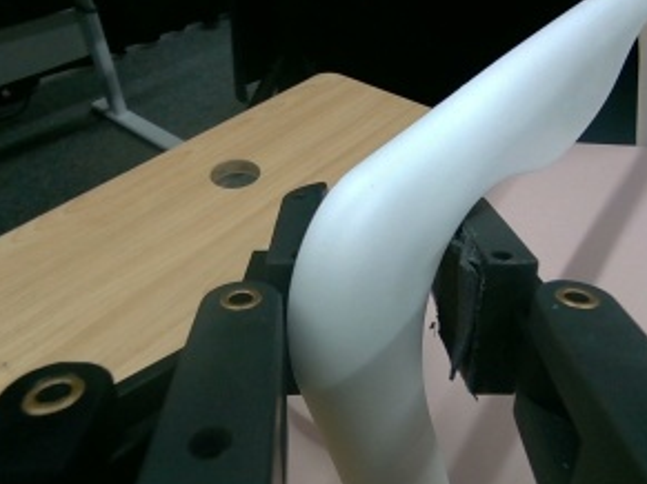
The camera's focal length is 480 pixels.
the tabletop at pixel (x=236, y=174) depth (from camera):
495 mm
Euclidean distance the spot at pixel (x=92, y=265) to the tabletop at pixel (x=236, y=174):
163 mm
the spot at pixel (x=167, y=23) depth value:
2378 mm
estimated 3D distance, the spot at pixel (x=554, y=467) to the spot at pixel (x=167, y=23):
2680 mm
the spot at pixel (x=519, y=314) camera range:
80 mm
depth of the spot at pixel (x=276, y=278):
88 mm
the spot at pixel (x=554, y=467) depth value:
67 mm
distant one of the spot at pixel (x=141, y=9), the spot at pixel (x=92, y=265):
the spot at pixel (x=141, y=9)
